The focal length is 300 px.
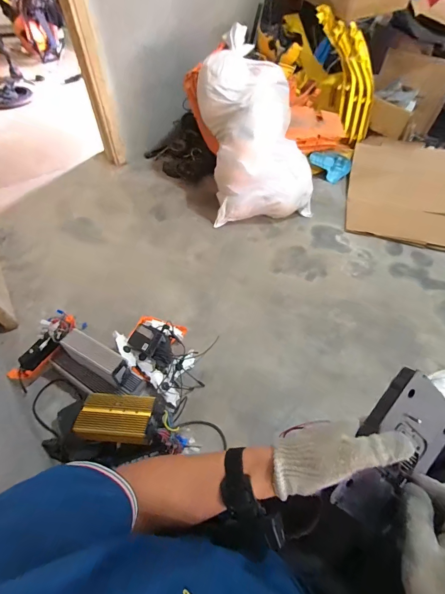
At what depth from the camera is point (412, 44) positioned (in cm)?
188.9

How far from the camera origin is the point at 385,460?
0.306 m

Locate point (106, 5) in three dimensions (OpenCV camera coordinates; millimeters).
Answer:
(-516, -1298, 1331)

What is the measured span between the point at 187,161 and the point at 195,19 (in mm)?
740

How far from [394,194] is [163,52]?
1.571 meters

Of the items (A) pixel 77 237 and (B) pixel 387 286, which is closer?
(B) pixel 387 286

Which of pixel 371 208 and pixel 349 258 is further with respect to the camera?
pixel 371 208

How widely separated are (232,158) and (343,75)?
0.950 m

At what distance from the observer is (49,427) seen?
101.1 centimetres

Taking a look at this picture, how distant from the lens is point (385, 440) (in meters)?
0.315

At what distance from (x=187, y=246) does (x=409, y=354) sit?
1070 millimetres

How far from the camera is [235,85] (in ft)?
4.473

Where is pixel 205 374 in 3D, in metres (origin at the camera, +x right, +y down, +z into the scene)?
(-0.062, 0.282, 1.084)

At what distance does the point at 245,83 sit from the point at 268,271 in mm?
860

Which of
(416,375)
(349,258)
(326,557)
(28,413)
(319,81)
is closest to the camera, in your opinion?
(416,375)

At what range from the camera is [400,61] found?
6.398 feet

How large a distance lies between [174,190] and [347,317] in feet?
3.909

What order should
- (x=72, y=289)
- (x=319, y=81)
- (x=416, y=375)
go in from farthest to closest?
(x=319, y=81), (x=72, y=289), (x=416, y=375)

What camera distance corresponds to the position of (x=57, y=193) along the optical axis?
1.666m

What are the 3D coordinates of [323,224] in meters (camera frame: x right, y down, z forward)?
(0.556, -0.398, 1.653)

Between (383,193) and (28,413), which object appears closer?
(28,413)

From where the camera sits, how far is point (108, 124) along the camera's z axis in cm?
168.8

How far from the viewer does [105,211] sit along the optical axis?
162.6cm
